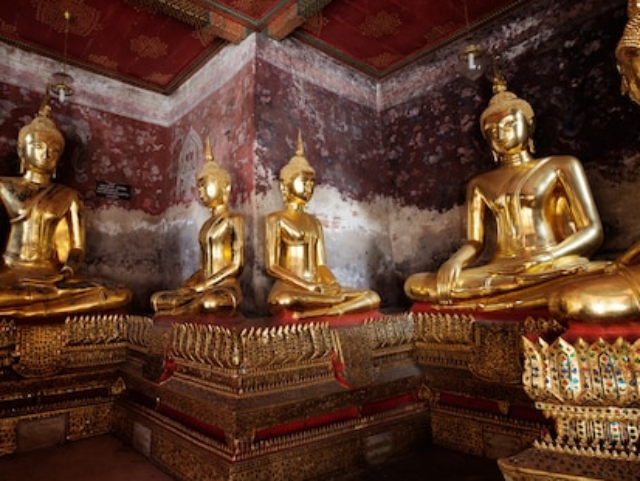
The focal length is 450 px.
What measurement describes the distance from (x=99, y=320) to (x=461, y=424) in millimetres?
2613

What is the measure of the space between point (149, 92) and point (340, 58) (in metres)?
2.37

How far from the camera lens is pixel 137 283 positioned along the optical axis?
5.07 m

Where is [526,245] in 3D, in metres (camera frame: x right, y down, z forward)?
(1.61, 0.04, 3.92)

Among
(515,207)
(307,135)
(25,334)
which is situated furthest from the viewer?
(307,135)

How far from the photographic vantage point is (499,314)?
3107 mm

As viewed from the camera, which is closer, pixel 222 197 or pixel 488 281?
pixel 488 281

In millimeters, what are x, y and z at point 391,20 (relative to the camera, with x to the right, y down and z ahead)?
(678, -2174, 4581)

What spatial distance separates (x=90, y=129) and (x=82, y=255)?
1.75m

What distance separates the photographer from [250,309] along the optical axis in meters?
4.14

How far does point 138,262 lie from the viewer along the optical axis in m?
5.11

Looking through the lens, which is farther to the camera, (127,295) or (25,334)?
(127,295)

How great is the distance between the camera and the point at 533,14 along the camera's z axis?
14.9 ft

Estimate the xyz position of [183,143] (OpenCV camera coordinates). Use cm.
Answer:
(-164, -116, 520)

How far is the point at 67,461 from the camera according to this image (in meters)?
2.66

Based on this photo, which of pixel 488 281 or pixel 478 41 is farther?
pixel 478 41

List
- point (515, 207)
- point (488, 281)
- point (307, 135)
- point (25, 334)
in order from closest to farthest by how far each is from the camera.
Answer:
point (25, 334), point (488, 281), point (515, 207), point (307, 135)

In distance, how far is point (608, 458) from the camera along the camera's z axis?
5.48 feet

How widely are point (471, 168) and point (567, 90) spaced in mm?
1036

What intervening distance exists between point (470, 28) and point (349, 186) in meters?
1.98

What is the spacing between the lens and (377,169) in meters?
5.52

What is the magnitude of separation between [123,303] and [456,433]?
2586 mm

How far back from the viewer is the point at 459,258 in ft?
12.3
